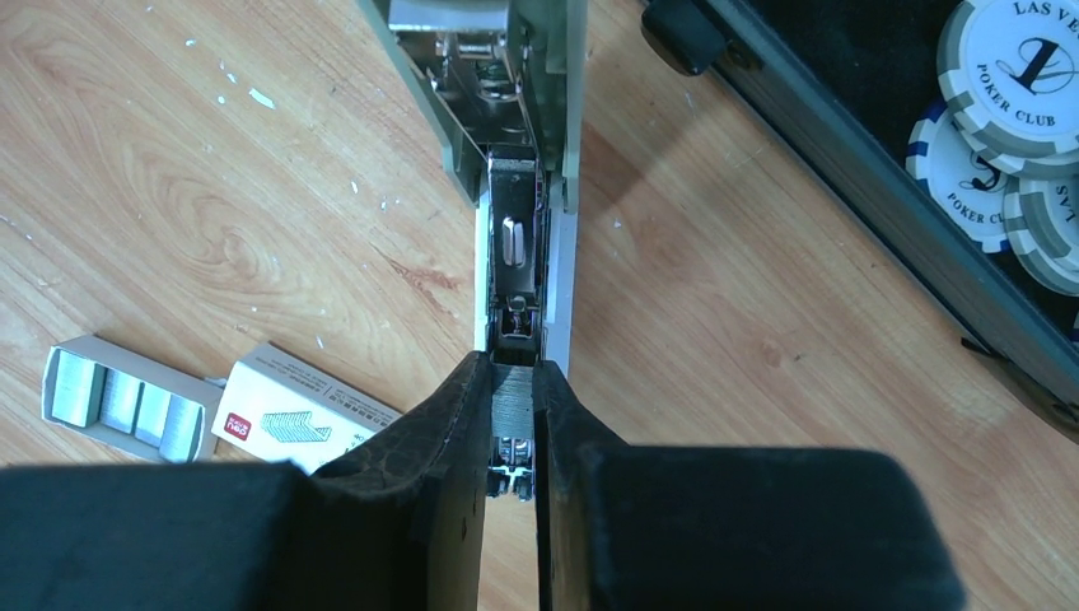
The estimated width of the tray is 3 cm.
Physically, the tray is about 6 cm in length.
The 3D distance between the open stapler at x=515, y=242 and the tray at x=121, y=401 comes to 16 cm.
